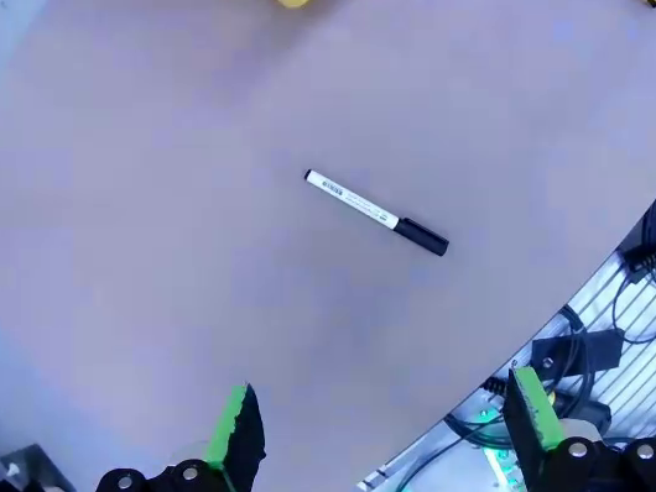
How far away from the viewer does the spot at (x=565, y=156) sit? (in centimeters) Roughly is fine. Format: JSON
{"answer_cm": 37}
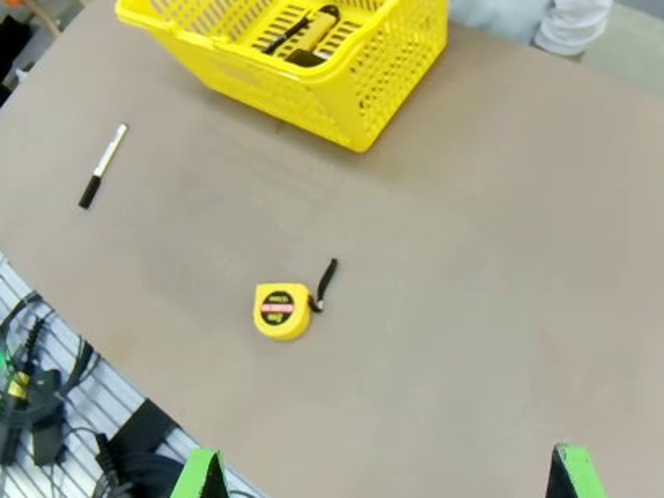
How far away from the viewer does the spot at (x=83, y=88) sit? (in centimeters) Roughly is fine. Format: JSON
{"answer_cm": 91}
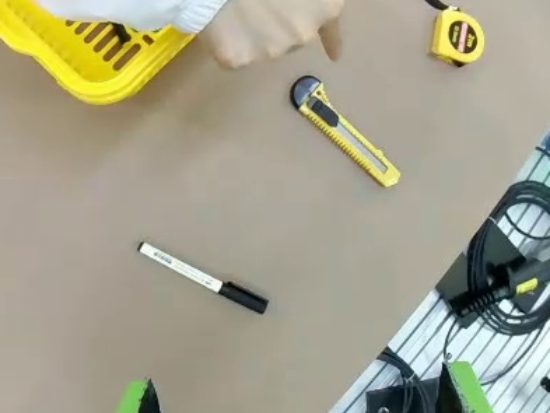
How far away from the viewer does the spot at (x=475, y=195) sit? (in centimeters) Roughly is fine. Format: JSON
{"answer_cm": 59}
